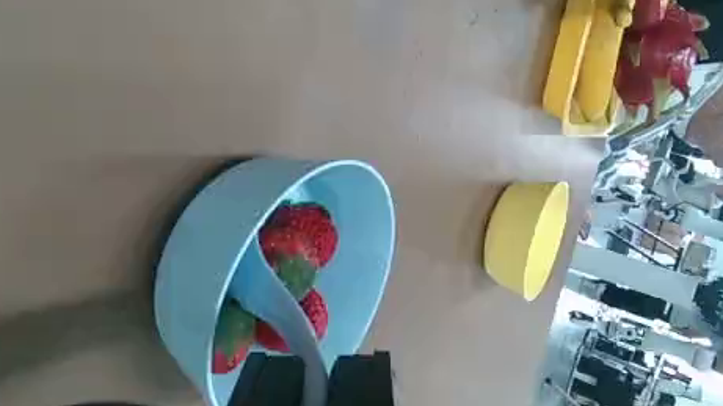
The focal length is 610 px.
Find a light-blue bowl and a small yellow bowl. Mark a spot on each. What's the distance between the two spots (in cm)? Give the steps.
Light-blue bowl: pixel (218, 224), depth ≈ 21.6 cm
Small yellow bowl: pixel (526, 228), depth ≈ 53.0 cm
Gap across the image ≈ 19.7 cm
Depth gap = 53.0 - 21.6 = 31.4 cm
Straight-line distance = √(gap across the image² + depth gap²) = √(19.7² + 31.4²) = 37.1 cm
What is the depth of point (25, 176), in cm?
18.5
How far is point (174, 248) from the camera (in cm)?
22.5
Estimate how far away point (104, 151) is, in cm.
20.6
